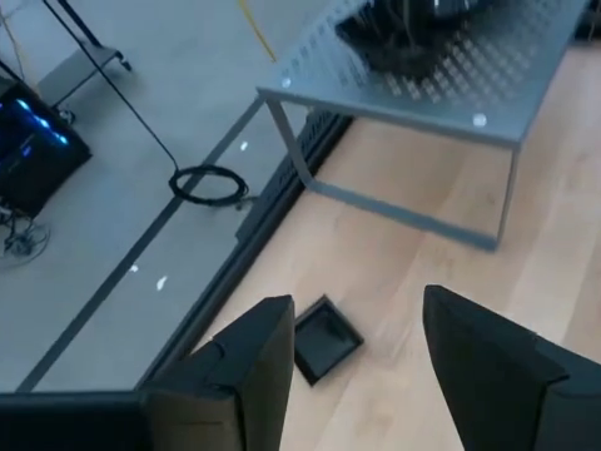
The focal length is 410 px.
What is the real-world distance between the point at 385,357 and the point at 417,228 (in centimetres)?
13.7

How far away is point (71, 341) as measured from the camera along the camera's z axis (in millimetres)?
1577

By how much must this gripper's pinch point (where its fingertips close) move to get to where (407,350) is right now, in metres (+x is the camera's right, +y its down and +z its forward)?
(0.080, 0.090, 0.244)

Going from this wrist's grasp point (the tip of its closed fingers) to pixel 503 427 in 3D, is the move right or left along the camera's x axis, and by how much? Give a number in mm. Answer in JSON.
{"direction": "right", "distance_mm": 20}

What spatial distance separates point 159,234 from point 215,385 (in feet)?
5.823

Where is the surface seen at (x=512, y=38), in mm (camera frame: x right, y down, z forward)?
(163, -144, 304)

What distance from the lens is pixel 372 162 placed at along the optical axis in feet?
1.585

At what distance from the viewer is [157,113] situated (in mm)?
2283

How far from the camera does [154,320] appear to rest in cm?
150.0

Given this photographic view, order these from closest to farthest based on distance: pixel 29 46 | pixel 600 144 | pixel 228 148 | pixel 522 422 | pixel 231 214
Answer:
pixel 522 422 → pixel 600 144 → pixel 231 214 → pixel 228 148 → pixel 29 46

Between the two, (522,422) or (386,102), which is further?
(386,102)

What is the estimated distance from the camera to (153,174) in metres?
1.985

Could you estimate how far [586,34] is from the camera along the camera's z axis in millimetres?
478

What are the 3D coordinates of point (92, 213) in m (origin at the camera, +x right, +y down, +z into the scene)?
(-0.995, -0.056, 1.972)

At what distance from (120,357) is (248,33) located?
6.351 feet

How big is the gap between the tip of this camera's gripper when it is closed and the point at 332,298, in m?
0.299

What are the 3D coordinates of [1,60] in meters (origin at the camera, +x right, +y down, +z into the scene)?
(-1.650, -0.910, 2.302)

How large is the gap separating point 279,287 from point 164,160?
1.758 meters

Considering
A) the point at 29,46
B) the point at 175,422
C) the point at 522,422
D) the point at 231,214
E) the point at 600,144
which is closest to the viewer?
the point at 175,422

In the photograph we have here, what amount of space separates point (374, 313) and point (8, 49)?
3.369 metres

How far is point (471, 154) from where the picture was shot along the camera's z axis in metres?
0.444

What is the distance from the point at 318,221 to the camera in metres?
0.460

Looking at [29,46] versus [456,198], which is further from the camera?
[29,46]

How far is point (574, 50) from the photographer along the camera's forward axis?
1.573 ft

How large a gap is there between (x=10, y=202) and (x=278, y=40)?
1.623 meters

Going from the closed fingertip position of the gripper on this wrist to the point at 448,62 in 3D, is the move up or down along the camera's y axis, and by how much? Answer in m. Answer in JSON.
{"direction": "up", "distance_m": 0.148}

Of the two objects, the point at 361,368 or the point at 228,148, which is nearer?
the point at 361,368
